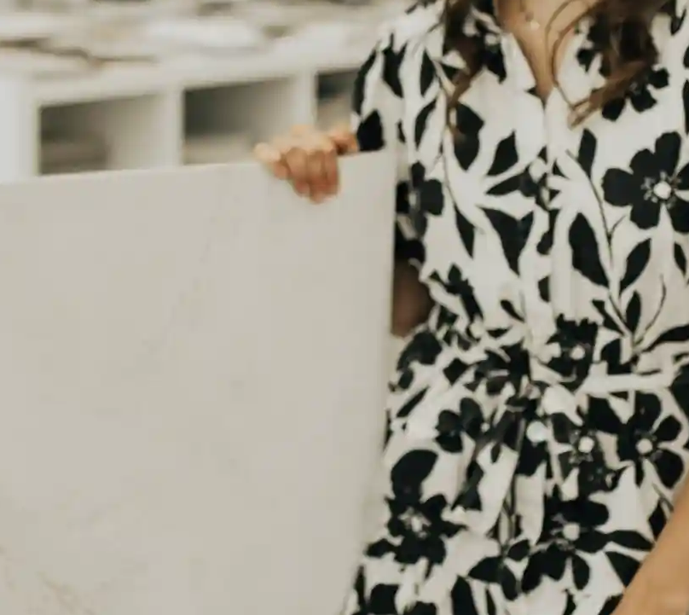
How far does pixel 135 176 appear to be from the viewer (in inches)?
70.2

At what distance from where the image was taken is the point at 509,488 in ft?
6.11

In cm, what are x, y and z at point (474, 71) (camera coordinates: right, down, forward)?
(11, -19, 188)

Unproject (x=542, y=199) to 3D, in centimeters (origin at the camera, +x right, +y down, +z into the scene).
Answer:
(16, -9, 184)

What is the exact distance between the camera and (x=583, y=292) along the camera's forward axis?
6.00ft

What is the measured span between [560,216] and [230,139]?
390 centimetres

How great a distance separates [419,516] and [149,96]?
3.49 meters

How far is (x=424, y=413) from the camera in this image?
75.7 inches

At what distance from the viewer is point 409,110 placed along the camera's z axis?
1950 mm

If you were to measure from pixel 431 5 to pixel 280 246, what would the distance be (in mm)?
262

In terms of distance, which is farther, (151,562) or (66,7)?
(66,7)

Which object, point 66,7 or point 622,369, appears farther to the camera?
point 66,7

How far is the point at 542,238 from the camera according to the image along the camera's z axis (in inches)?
72.4

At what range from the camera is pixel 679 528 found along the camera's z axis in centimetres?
180

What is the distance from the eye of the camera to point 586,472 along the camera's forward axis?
1844mm

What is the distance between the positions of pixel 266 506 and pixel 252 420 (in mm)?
75

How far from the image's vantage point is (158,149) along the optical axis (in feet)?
17.6

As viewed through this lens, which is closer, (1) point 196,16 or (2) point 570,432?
(2) point 570,432

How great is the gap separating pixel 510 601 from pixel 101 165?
3.61 m

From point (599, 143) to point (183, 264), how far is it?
340 mm

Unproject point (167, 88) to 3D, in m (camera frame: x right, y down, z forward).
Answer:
(-0.40, -0.50, 5.30)
